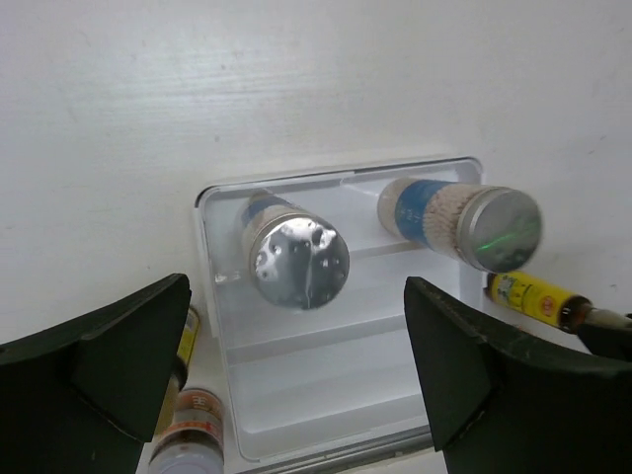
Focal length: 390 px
For this image, determine the depth of point 371,385.

42.8 cm

How far away does point 198,406 sit from the point where this was shot?

36.1 cm

So which is further, point 275,269 or point 282,116?

Point 282,116

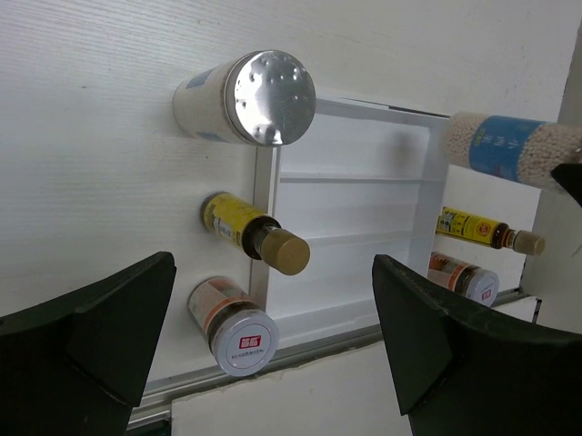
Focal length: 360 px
For this image, determine the depth of point 537,204.

71.3 cm

How far away does point 239,405 sit from the point where this was shot?

44.1 cm

So which is further, point 347,393 or point 124,266?

Point 347,393

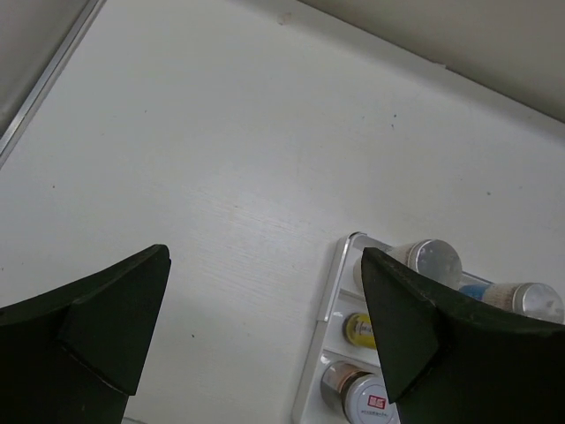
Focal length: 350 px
For this image, determine the depth of point 151,182.

48.3 cm

How far away does point 358,106 sit from the point where this was shot?

58.7 cm

So which is further, point 356,227 or point 82,350?

Point 356,227

